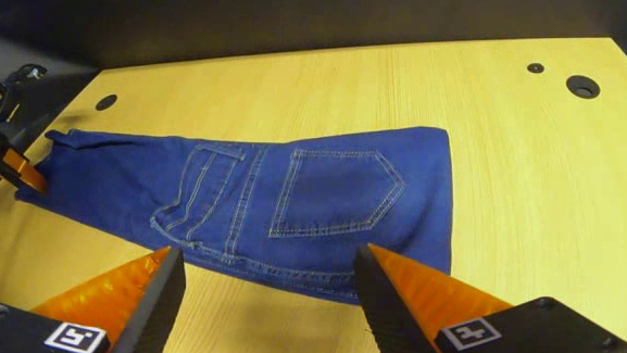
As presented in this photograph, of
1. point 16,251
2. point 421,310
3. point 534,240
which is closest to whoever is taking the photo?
point 421,310

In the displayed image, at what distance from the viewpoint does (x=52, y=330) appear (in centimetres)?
6.6

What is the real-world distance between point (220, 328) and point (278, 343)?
5.7cm

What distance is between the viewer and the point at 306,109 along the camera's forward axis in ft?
1.598

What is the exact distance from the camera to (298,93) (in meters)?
0.515

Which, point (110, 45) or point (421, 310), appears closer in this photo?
point (421, 310)

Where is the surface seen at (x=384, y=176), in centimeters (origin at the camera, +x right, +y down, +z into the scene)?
(7.1, 0.2, 34.6)

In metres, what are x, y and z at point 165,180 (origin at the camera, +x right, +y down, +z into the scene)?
(-0.190, 0.012, 0.426)

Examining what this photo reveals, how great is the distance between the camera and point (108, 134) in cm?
53.4

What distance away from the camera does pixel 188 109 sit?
1.832 feet

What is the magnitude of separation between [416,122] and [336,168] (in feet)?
0.442

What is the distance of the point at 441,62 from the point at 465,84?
6.7 cm

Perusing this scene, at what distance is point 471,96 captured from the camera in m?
0.422

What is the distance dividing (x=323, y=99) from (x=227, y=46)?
22.5 cm

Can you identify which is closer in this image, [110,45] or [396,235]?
[396,235]

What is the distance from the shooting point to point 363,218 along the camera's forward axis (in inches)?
12.64

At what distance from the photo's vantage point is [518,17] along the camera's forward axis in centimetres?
41.0

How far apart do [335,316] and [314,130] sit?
0.896 ft

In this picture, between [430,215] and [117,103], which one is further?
[117,103]

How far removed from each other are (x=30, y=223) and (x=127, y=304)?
525mm

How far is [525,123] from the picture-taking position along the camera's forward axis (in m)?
0.370

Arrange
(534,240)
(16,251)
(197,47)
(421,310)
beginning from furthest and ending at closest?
(197,47)
(16,251)
(534,240)
(421,310)

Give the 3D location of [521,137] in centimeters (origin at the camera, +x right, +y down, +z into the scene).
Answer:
(24.8, -3.6, 36.0)
